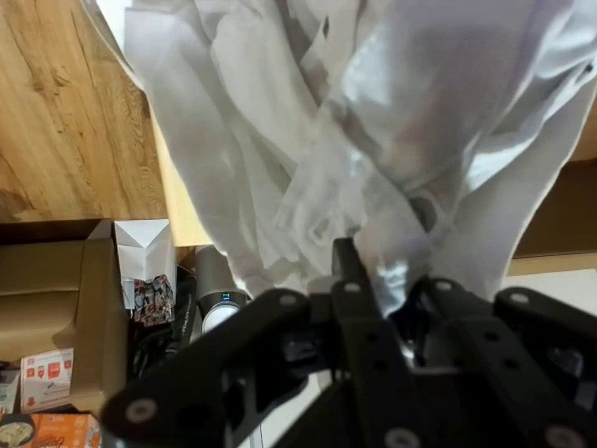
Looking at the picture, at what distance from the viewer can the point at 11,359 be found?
1.612 meters

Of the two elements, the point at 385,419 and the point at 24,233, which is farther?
the point at 24,233

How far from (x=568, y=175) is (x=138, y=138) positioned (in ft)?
4.108

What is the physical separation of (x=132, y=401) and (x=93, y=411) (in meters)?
1.690

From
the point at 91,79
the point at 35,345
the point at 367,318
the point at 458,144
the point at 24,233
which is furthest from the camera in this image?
the point at 24,233

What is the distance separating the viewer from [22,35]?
3.720ft

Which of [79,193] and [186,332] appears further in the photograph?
[186,332]

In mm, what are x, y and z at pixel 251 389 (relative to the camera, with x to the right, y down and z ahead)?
(-11, 39, 107)

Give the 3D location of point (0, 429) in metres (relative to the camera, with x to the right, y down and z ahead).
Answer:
(-0.966, 0.664, 1.463)

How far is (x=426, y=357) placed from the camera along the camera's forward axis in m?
0.132

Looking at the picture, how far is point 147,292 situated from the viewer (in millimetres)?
1851

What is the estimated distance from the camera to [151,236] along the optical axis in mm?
1816

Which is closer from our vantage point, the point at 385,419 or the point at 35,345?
the point at 385,419

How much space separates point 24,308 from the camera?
152.3 centimetres

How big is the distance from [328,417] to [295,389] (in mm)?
41

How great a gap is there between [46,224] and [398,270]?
6.212 ft

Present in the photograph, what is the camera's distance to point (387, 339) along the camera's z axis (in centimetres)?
9.7

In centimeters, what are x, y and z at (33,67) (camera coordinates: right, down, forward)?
(-70.6, -41.7, 120.6)

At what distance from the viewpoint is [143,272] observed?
5.825 feet

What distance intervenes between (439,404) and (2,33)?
1.382 m

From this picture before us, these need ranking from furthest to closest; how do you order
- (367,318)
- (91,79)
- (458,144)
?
(91,79)
(458,144)
(367,318)

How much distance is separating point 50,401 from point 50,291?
36.8cm

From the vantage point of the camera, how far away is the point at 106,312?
160.6 centimetres
